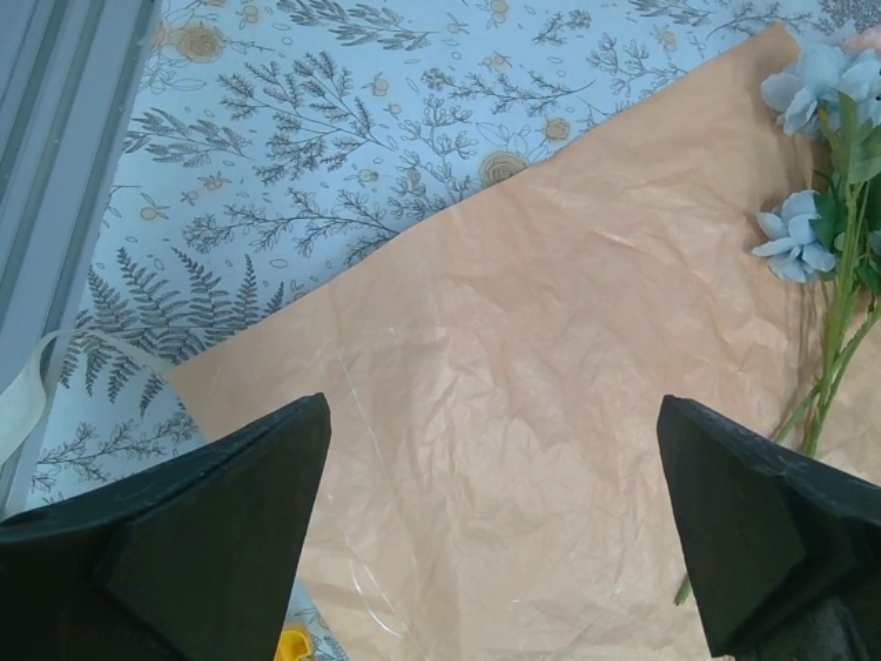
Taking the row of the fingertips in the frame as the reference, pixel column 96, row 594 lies below it.
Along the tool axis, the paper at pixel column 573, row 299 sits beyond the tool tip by 19 centimeters.
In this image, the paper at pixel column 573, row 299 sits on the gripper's right.
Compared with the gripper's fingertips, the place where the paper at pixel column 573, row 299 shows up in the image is higher.
